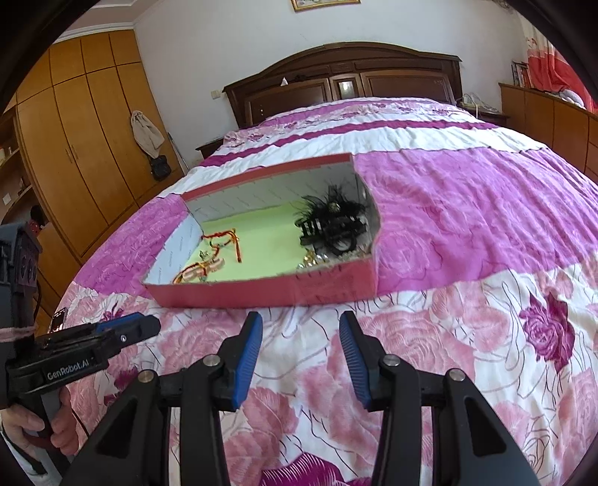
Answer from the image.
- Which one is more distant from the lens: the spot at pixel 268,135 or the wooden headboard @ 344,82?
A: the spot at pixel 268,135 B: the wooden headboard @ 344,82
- B
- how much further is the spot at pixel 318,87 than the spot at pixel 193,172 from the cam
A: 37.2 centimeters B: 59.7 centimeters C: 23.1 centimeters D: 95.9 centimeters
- B
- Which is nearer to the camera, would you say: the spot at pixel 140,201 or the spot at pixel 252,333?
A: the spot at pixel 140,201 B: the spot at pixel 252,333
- B
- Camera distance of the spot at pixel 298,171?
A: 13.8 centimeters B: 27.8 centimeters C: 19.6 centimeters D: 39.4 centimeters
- B
